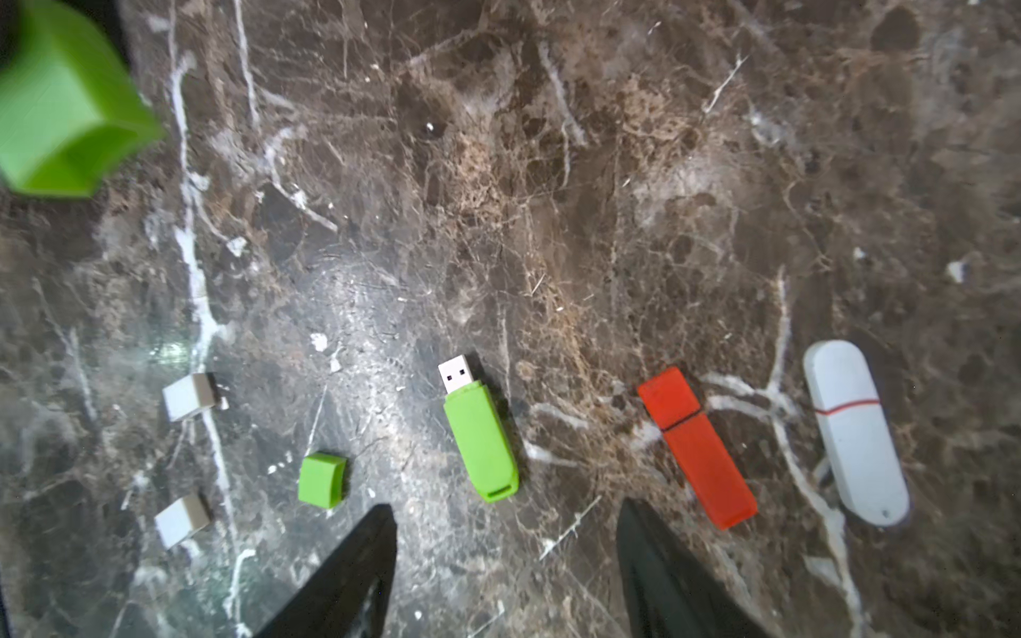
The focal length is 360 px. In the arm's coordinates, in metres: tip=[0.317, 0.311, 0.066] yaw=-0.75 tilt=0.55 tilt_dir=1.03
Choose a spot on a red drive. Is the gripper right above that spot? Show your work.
Red drive: pixel (714, 477)
Spot straight below the gripper: (528, 457)
Gap right in the picture ≈ 0.069 m
Gap up in the picture ≈ 0.000 m
Picture right, in the arm's axes = (cos(yaw), sin(yaw)) = (cos(-0.75), sin(-0.75)) = (0.732, -0.682)
Picture up, in the arm's axes = (-sin(yaw), cos(yaw)) = (0.682, 0.732)
Move = gap right · picture right + gap up · picture up = 0.069 · (0.732, -0.682) + 0.000 · (0.682, 0.732) = (0.051, -0.047) m
Goal = tip + move = (0.317, 0.311) + (0.051, -0.047) = (0.368, 0.264) m
Distance to move = √(0.051² + (-0.047)²) = 0.069 m
Lined up (within 0.02 m)? 0.069 ≥ 0.02, so no
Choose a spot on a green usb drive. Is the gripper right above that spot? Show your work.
Green usb drive: pixel (480, 437)
Spot straight below the gripper: (528, 457)
Gap right in the picture ≈ -0.019 m
Gap up in the picture ≈ 0.010 m
Picture right, in the arm's axes = (cos(yaw), sin(yaw)) = (cos(-0.75), sin(-0.75)) = (0.732, -0.682)
Picture up, in the arm's axes = (-sin(yaw), cos(yaw)) = (0.682, 0.732)
Move = gap right · picture right + gap up · picture up = -0.019 · (0.732, -0.682) + 0.010 · (0.682, 0.732) = (-0.007, 0.020) m
Goal = tip + move = (0.317, 0.311) + (-0.007, 0.020) = (0.310, 0.331) m
Distance to move = √((-0.007)² + 0.020²) = 0.021 m
Lined up (within 0.02 m)? 0.021 ≥ 0.02, so no
